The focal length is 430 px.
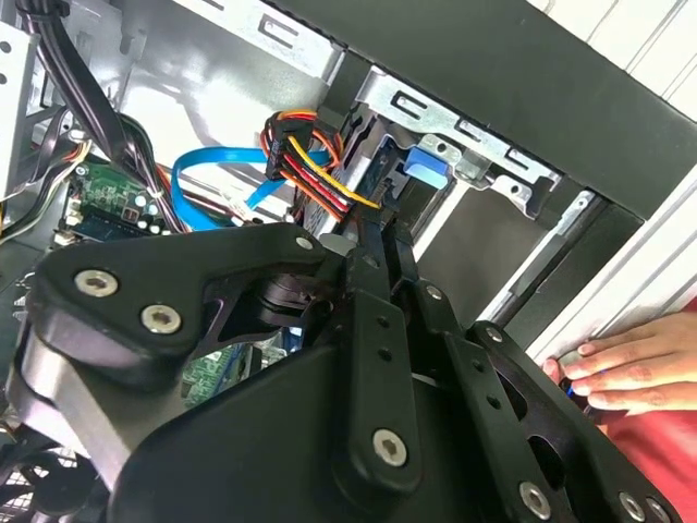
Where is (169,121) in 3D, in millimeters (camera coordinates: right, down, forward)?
(-126, -97, 304)

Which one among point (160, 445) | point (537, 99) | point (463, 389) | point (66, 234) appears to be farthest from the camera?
point (66, 234)

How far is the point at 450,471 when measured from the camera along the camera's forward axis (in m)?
0.08

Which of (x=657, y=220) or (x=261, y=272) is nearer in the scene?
(x=261, y=272)

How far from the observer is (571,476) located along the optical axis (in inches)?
3.60

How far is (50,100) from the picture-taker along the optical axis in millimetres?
221

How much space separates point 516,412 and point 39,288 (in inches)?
4.22

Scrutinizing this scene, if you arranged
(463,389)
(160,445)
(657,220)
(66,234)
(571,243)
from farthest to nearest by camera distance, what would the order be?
(657,220) > (66,234) > (571,243) > (463,389) > (160,445)

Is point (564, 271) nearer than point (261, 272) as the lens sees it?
No

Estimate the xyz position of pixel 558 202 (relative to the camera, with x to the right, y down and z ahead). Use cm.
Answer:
(8.1, -2.2, 16.5)

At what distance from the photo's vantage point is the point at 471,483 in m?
0.07

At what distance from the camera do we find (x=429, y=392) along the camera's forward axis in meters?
0.09

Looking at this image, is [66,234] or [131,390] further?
[66,234]

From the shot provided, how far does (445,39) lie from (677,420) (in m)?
0.49

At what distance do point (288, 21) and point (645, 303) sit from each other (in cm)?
44.1

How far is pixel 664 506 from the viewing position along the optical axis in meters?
0.09

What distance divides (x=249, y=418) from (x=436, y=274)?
236 millimetres

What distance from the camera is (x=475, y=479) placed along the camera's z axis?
0.07m

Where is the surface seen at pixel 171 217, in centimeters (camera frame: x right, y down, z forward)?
(-10.8, -2.5, 26.4)

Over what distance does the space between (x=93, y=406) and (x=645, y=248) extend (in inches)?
17.56

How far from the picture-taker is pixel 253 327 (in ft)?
0.38

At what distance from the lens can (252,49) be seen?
284 mm
